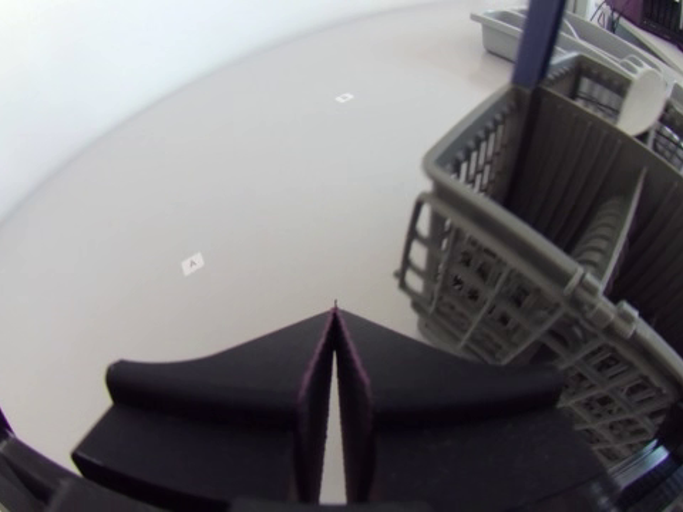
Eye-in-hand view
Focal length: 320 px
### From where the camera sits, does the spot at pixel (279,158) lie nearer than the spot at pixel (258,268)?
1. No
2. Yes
1

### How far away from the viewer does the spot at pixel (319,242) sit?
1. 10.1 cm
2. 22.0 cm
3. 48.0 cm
2

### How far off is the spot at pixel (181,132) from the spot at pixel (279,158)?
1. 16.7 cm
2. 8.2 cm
1

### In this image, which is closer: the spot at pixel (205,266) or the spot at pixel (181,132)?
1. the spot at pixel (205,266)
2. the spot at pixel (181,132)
1

